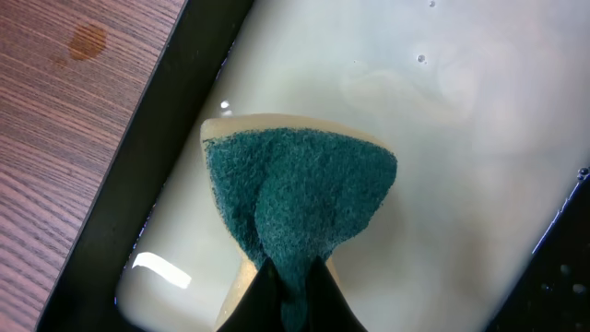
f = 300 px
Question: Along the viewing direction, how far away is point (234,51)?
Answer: Around 5.5 inches

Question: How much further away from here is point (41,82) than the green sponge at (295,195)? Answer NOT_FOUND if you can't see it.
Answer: Around 2.2 inches

